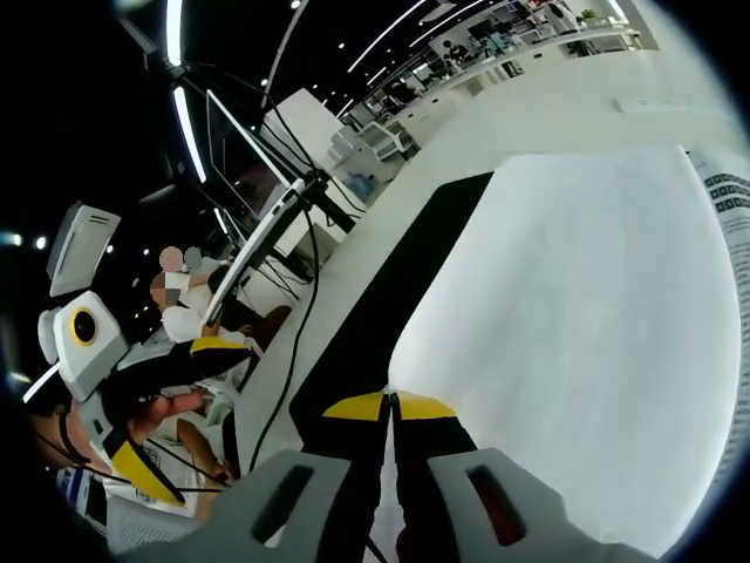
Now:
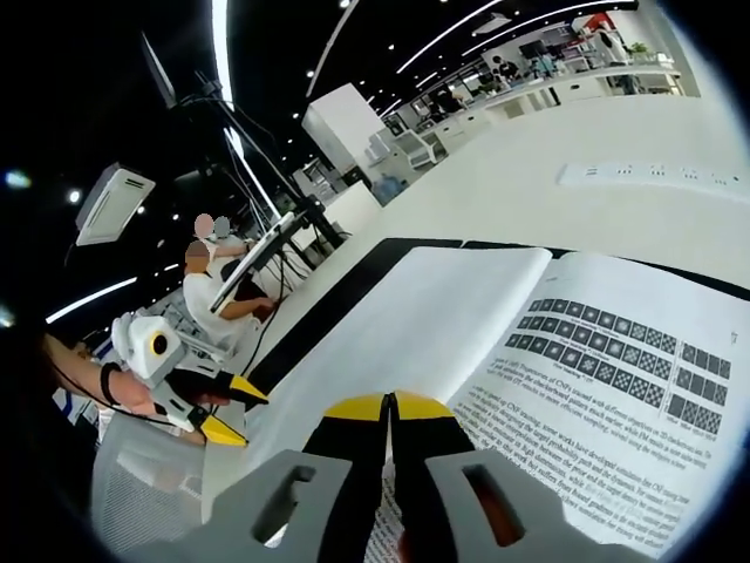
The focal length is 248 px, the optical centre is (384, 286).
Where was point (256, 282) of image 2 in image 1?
[240, 299]
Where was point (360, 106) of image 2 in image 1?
[317, 108]
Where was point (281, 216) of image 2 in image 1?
[290, 185]
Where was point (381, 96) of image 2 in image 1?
[334, 98]
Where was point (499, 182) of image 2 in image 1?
[554, 118]
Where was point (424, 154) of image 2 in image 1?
[391, 144]
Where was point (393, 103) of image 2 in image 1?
[345, 104]
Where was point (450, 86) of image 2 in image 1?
[400, 78]
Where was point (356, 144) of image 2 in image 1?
[318, 147]
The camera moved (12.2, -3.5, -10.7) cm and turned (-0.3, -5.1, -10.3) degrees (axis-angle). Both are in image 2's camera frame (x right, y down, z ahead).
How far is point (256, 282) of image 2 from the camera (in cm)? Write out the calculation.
In image 1: (240, 299)
Lens distortion: too large to triangulate
Depth ≈ 167.7 cm
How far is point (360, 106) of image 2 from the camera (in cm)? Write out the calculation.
In image 1: (317, 108)
Lens distortion: too large to triangulate
Depth ≈ 376.4 cm
